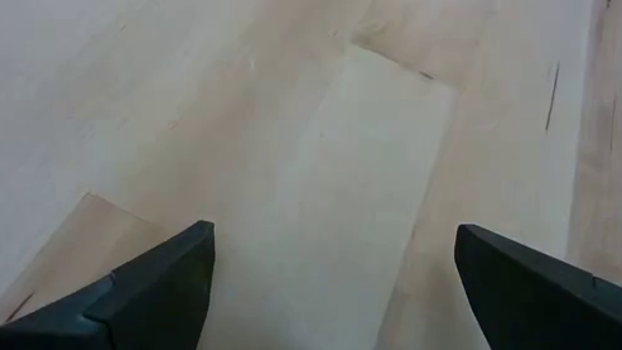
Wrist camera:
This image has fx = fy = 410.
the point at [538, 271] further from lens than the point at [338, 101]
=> Nope.
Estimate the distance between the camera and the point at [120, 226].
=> 4.2 inches.
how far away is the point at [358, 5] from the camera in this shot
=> 6.2 inches.
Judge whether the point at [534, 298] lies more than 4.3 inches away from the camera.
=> Nope.
